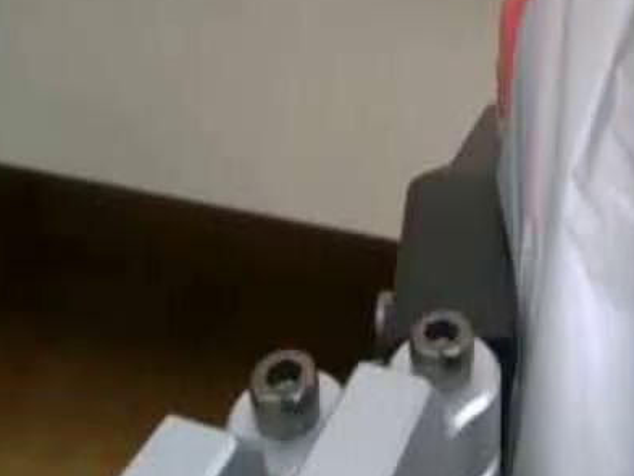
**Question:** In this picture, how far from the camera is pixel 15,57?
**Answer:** 41.7 centimetres from the camera.

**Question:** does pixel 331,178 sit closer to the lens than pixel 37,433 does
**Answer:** Yes.

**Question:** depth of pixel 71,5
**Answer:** 40.4 centimetres from the camera.

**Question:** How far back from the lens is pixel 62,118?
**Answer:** Around 42.7 centimetres.

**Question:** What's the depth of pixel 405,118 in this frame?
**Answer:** It's about 40.8 centimetres away.

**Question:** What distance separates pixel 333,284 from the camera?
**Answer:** Approximately 78.7 centimetres.

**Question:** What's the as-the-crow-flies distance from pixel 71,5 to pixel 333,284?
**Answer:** They're about 42.3 centimetres apart.

